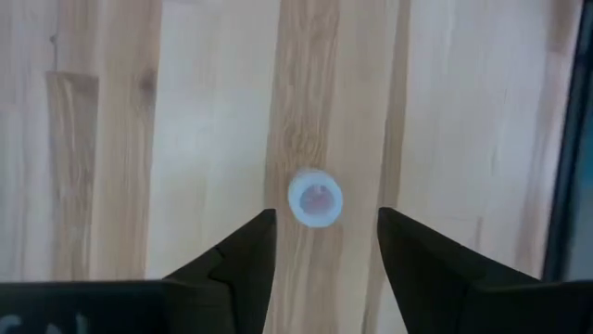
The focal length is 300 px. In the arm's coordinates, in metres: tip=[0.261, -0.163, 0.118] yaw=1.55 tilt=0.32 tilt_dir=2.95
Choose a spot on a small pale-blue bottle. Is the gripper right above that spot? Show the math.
Small pale-blue bottle: pixel (315, 197)
Going straight down, the gripper lands at: (308, 195)
Gap right in the picture ≈ 0.005 m
Gap up in the picture ≈ -0.001 m
Picture right, in the arm's axes = (cos(yaw), sin(yaw)) = (cos(1.55), sin(1.55)) = (0.021, 1.000)
Picture up, in the arm's axes = (-sin(yaw), cos(yaw)) = (-1.000, 0.021)
Move = gap right × picture right + gap up × picture up = 0.005 × (0.021, 1.000) + (-0.001) × (-1.000, 0.021) = (0.001, 0.005) m
New position = tip + move = (0.261, -0.163) + (0.001, 0.005) = (0.262, -0.158) m
Distance to move = √(0.001² + 0.005²) = 0.005 m
Lined up (within 0.02 m)? 0.005 < 0.02, so yes
